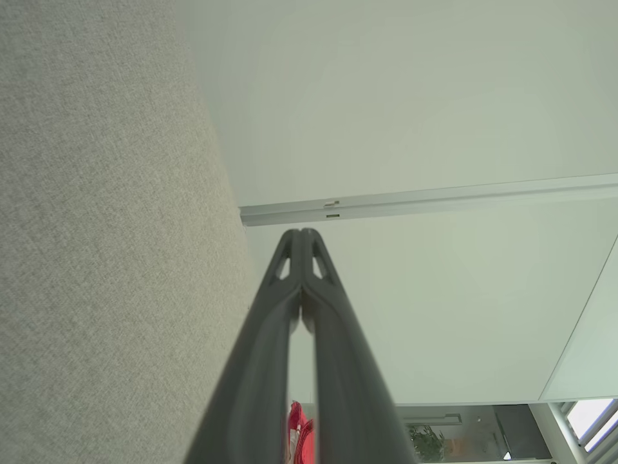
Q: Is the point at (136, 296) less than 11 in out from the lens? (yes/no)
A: yes
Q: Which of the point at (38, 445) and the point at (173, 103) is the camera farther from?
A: the point at (173, 103)
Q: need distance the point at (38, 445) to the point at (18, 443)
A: 0.4 in
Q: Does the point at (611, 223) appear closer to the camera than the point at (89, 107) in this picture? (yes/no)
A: no
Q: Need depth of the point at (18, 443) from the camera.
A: 4.9 in
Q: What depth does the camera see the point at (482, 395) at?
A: 45.6 in
